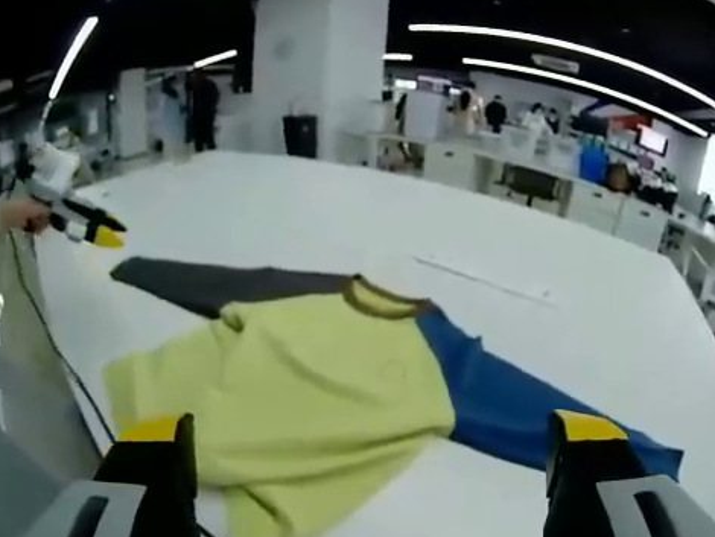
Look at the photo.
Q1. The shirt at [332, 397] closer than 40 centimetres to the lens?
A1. Yes.

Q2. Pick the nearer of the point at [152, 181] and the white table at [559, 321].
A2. The white table at [559, 321].

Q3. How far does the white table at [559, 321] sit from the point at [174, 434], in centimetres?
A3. Roughly 52.7 centimetres.

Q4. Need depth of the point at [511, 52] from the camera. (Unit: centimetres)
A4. Roughly 471.9 centimetres.

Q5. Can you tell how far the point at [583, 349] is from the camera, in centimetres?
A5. Roughly 38.1 centimetres.

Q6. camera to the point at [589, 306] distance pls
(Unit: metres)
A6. Roughly 0.478 metres.

